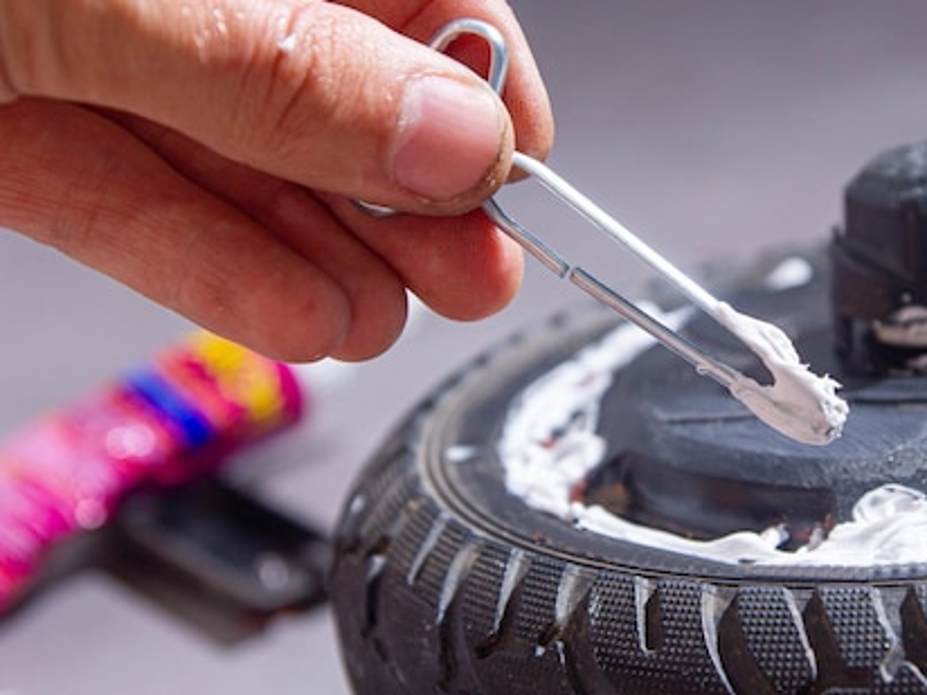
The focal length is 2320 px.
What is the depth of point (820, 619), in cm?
27.6
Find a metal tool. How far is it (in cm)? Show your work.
Location: (768, 343)
Edge pixels: (430, 46), (826, 441)
Apparent span = √((826 − 430)² + (441 − 46)²) = 559 px
Real span ≈ 7.3 cm
Distance = focal length × real span / apparent span = 2320 × 7.3 / 559 = 30.3 cm
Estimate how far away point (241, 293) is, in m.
0.331
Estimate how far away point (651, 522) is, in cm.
31.7
